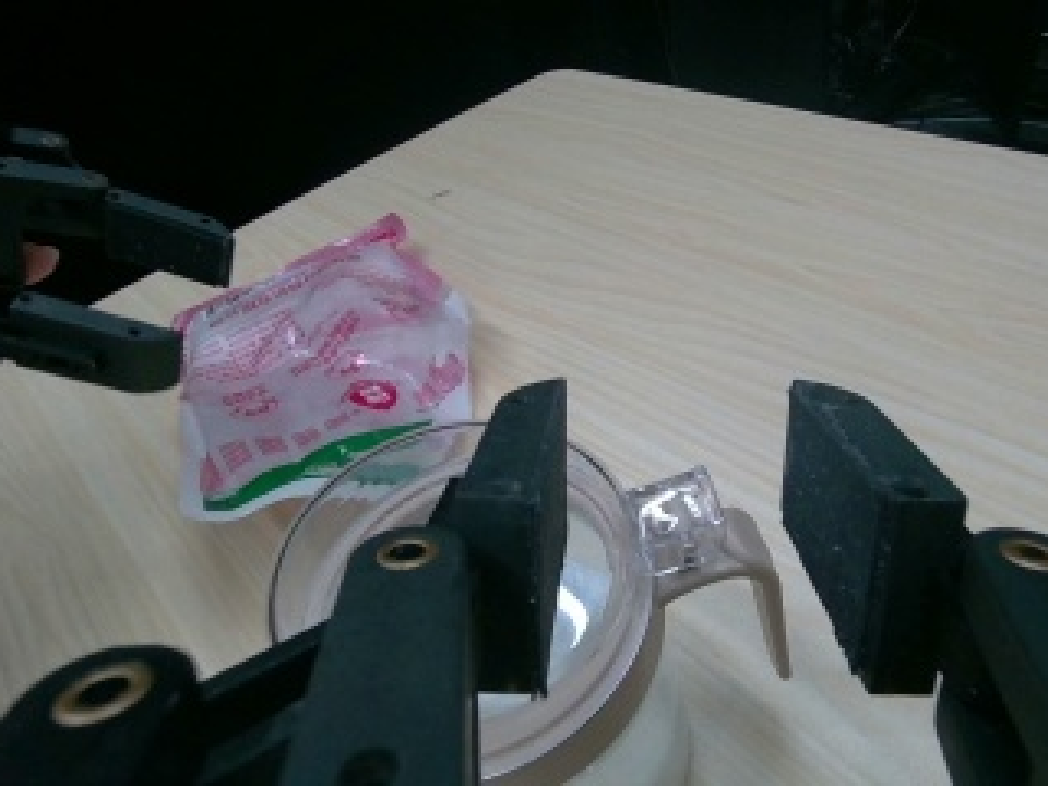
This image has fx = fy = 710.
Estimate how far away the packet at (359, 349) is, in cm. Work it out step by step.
Actual size ~ 13.5 cm
Endpoints: (185, 431), (464, 301)
Size in pixels = sqrt((464 - 185)**2 + (431 - 301)**2) = 308 px
Distance = focal length * actual size / size in pixels = 710 * 13.5 / 308 = 31.1 cm
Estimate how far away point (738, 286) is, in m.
0.375
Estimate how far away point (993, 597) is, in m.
0.063
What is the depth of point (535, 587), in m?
0.073
